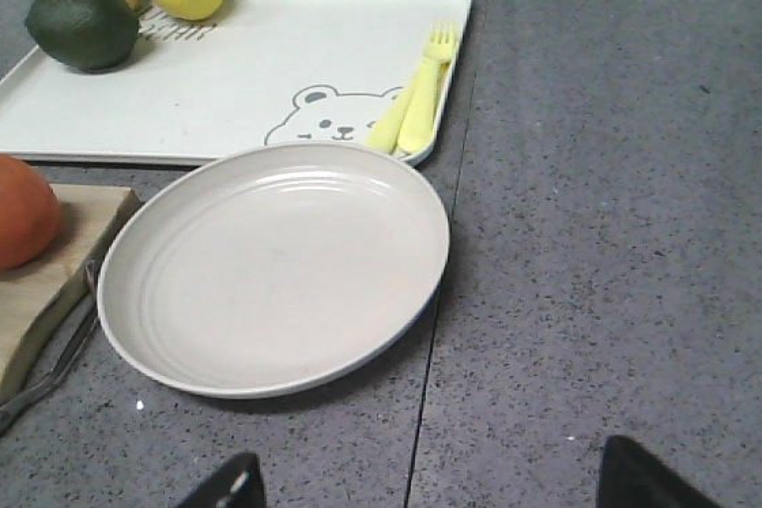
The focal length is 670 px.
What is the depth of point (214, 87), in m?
0.55
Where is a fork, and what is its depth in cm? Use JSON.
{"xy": [417, 132], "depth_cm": 46.5}
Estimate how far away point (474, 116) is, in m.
0.49
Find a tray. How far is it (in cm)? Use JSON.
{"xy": [268, 71], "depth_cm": 55.6}
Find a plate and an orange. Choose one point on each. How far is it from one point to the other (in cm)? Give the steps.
Plate: at (274, 268), depth ≈ 40.6 cm
Orange: at (26, 203), depth ≈ 38.6 cm
Offset in the image plane ≈ 14.0 cm
Depth offset = 40.6 - 38.6 = 2.0 cm
Total distance = sqrt(offset in the image plane^2 + depth offset^2) = sqrt(14.0^2 + 2.0^2) = 14.1 cm
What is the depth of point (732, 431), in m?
0.31
